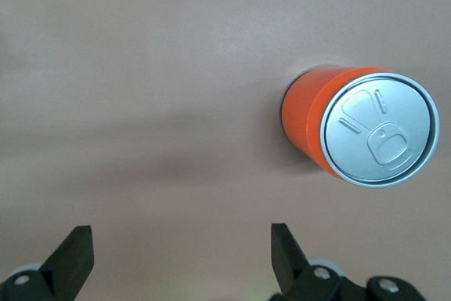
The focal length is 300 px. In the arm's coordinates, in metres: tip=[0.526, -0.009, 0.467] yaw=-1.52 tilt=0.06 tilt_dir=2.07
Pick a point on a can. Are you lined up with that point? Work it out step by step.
Can: pixel (361, 125)
Where the gripper would land: (208, 113)
Gap right in the image ≈ 0.222 m
Gap up in the image ≈ 0.010 m (measured parallel to the ground, though from here the point appears below the landing spot)
Image right, in the arm's axes = (cos(yaw), sin(yaw)) = (cos(-1.52), sin(-1.52)) = (0.051, -0.999)
Image up, in the arm's axes = (-sin(yaw), cos(yaw)) = (0.999, 0.051)
Move = gap right × image right + gap up × image up = 0.222 × (0.051, -0.999) + 0.010 × (0.999, 0.051) = (0.021, -0.221) m
New position = tip + move = (0.526, -0.009) + (0.021, -0.221) = (0.547, -0.230) m
Distance to move = √(0.021² + (-0.221)²) = 0.222 m
Lined up (within 0.02 m)? 0.222 ≥ 0.02, so no
